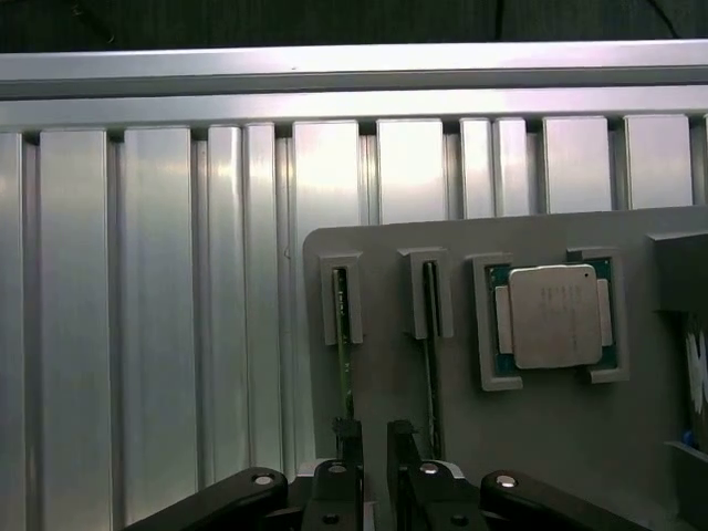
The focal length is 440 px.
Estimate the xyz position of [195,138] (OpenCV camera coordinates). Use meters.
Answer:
(-0.076, -0.063, 0.208)

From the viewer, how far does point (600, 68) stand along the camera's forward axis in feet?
0.685

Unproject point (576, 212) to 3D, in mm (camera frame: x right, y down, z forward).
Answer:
(103, -27, 200)

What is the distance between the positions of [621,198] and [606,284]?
0.051 meters

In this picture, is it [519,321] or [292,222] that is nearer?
[519,321]

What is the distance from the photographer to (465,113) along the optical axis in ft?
0.679

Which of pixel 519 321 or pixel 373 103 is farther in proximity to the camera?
pixel 373 103

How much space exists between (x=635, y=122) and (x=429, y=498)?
8.07 inches

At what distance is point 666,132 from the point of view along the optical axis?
20.8 cm

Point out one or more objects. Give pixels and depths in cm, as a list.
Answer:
- gray holder [531,443]: 19.4 cm
- ram [342,331]: 17.2 cm
- processor [549,315]: 18.3 cm

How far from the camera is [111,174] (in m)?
0.205

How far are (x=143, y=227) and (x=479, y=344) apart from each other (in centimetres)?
16.1

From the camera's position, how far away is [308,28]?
1066 millimetres

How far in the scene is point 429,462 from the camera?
112 millimetres

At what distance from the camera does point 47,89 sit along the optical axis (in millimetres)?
206

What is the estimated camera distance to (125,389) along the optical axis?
200 millimetres

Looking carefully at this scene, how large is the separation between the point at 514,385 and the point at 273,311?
0.111 metres
